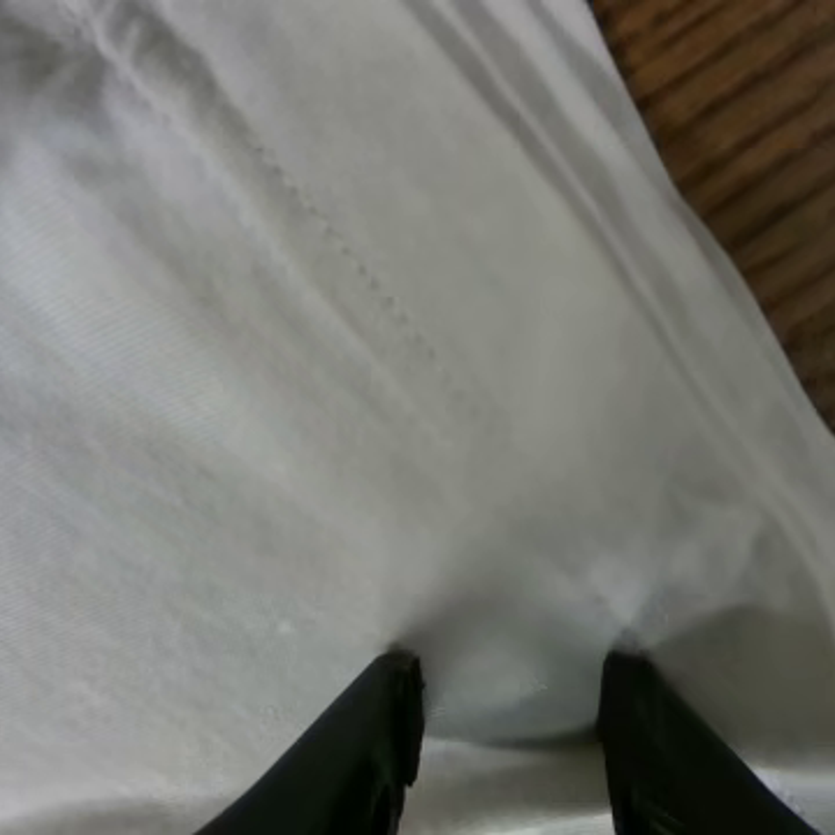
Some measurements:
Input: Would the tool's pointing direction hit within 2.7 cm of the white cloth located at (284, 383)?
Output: no
